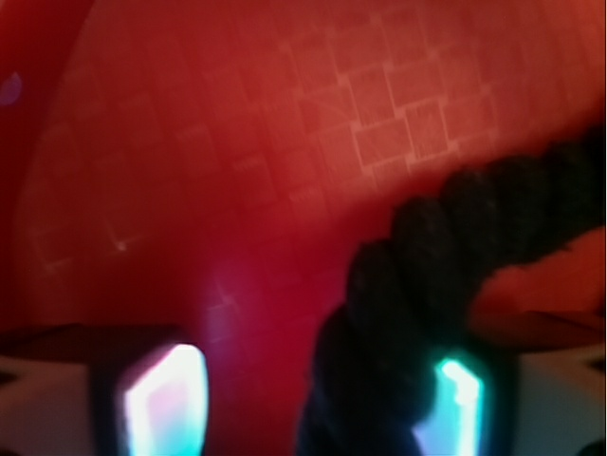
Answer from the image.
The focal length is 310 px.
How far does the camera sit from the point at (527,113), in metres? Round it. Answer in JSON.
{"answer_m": 0.07}
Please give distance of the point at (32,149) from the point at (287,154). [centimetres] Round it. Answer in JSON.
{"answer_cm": 6}
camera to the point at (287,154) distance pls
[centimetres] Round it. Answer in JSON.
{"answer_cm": 7}
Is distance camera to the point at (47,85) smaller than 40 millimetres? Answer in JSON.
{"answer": false}
